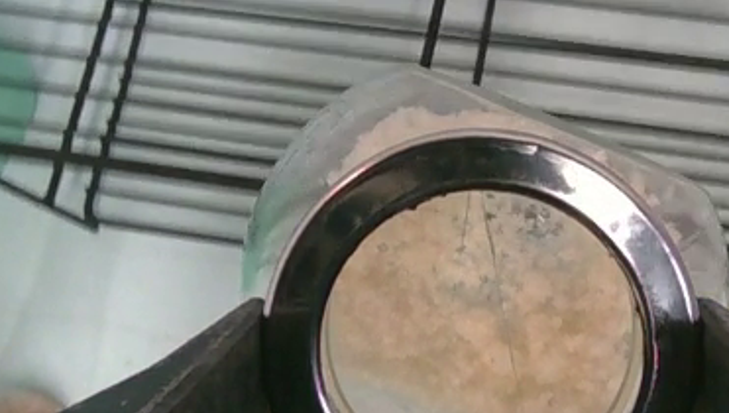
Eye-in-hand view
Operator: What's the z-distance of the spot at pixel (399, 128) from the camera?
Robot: 133 mm
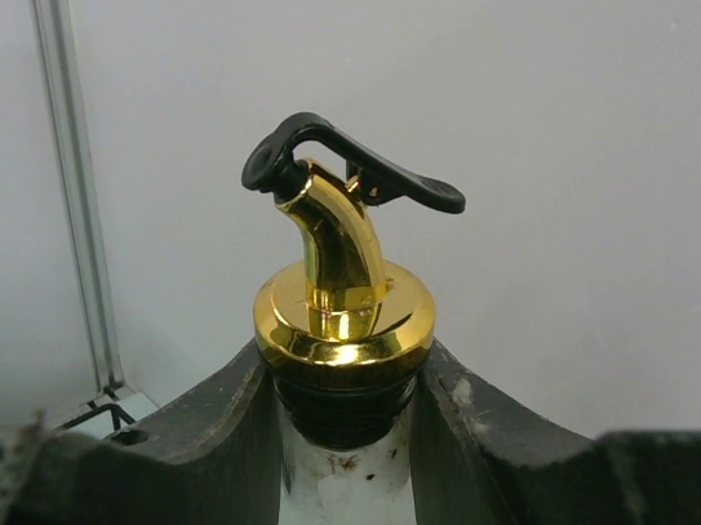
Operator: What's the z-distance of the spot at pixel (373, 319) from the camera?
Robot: 99 mm
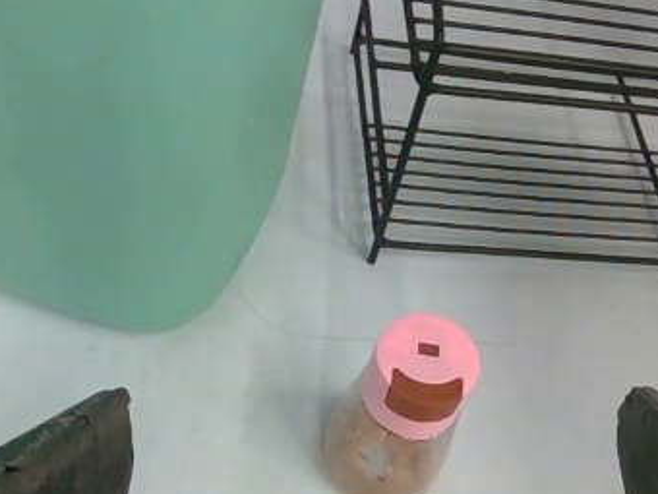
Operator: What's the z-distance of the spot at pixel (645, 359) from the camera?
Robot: 503 mm
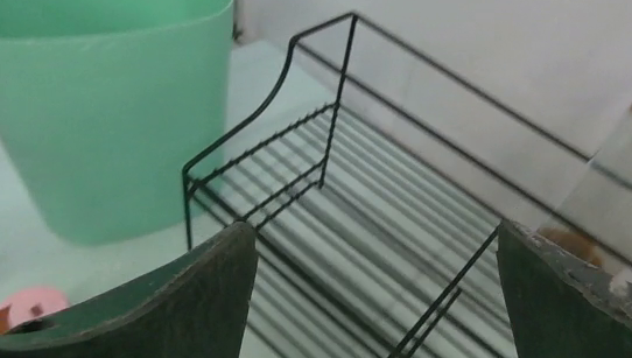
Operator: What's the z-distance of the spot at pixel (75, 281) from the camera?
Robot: 518 mm
